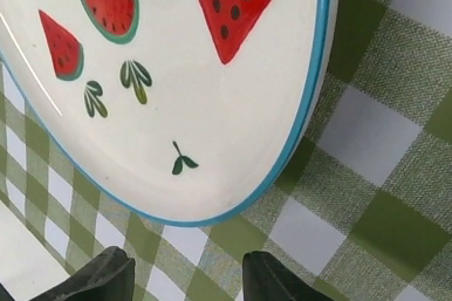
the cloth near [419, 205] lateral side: right
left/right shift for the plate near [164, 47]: left by 0.008 m
